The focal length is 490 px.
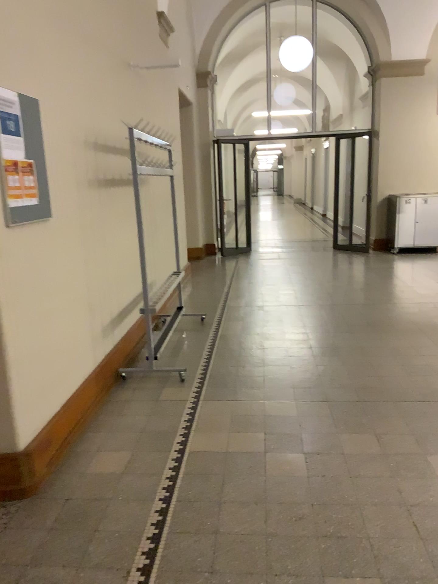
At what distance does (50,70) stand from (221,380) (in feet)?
7.28

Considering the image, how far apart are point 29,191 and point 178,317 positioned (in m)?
2.83

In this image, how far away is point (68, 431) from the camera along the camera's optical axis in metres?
2.67

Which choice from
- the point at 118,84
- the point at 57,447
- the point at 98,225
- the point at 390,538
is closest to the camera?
the point at 390,538

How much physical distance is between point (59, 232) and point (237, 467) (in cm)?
156

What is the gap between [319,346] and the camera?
4035 mm

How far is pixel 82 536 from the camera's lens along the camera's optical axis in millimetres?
1976

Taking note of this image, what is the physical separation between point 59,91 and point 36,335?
1.36m

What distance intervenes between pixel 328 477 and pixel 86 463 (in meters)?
1.21

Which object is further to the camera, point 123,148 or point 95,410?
point 123,148

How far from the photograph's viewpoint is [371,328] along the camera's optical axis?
14.5ft

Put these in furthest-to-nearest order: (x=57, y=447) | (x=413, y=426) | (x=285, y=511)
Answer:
(x=413, y=426) → (x=57, y=447) → (x=285, y=511)

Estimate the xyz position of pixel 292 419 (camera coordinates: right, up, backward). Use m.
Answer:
(0.43, -0.79, -2.86)

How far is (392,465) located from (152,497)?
1.16 meters

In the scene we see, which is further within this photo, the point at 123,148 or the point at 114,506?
the point at 123,148

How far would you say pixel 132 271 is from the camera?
170 inches

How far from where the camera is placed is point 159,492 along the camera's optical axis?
223 centimetres

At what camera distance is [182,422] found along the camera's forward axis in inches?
114

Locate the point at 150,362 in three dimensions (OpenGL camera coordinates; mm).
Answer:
(-513, -586, -3697)

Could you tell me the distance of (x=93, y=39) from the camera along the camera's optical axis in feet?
10.8

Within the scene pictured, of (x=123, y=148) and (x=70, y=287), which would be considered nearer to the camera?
(x=70, y=287)

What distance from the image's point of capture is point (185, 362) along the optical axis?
12.5 feet

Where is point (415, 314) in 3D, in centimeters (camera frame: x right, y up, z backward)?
(193, -29, -477)
